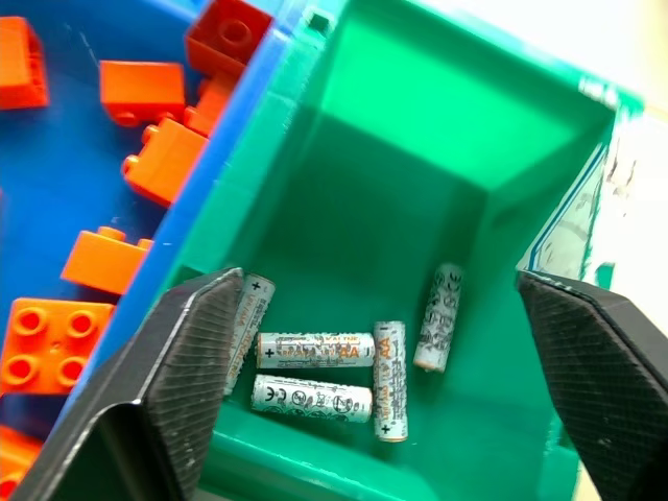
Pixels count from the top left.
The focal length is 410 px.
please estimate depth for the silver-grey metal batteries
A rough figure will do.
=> Around 168 mm.
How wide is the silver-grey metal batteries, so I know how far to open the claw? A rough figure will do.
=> It's about 14 mm across.
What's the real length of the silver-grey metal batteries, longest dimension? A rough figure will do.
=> That's around 48 mm.
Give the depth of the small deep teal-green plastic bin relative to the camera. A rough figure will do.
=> Roughly 191 mm from the viewpoint.
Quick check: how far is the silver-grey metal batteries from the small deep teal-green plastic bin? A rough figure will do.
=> They're about 112 mm apart.
